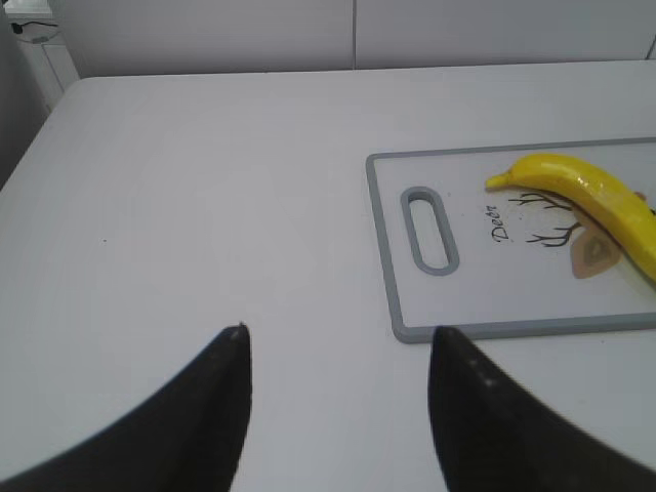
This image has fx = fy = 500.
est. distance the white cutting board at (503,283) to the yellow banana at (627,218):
5 inches.
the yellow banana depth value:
17 inches.
